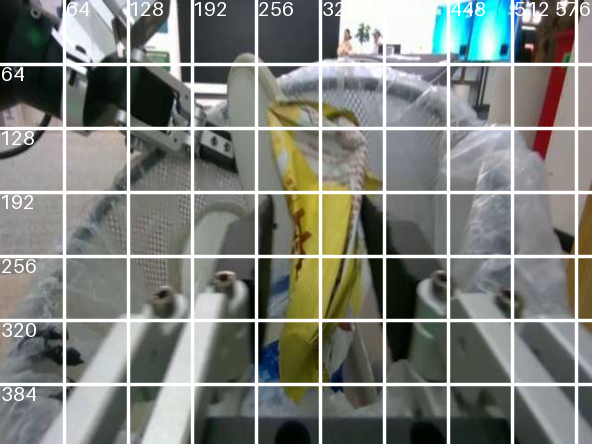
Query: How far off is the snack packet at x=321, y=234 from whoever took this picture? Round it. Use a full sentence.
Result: The photo places the snack packet at x=321, y=234 at a depth of 4 inches.
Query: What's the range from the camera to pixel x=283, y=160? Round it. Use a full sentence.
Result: From the viewpoint of this photo, pixel x=283, y=160 is 5 inches away.
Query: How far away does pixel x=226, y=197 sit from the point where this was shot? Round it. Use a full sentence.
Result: Along the camera's viewing axis, pixel x=226, y=197 is 10 inches out.
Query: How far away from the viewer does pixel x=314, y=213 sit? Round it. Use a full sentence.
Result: The estimated depth of pixel x=314, y=213 from the camera is 4 inches.
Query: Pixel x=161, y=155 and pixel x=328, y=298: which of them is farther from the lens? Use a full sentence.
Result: Out of pixel x=161, y=155 and pixel x=328, y=298, the one further from the camera is pixel x=161, y=155.
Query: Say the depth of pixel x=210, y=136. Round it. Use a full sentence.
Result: From the viewpoint of this photo, pixel x=210, y=136 is 9 inches away.
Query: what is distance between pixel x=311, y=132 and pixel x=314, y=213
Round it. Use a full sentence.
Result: The segment joining pixel x=311, y=132 and pixel x=314, y=213 has a length of 1 inch.
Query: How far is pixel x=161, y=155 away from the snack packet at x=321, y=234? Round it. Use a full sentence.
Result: Pixel x=161, y=155 and the snack packet at x=321, y=234 sit about 7 inches from each other.
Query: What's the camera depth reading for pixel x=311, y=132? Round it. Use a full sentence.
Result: Relative to the camera, pixel x=311, y=132 sits at a depth of 5 inches.
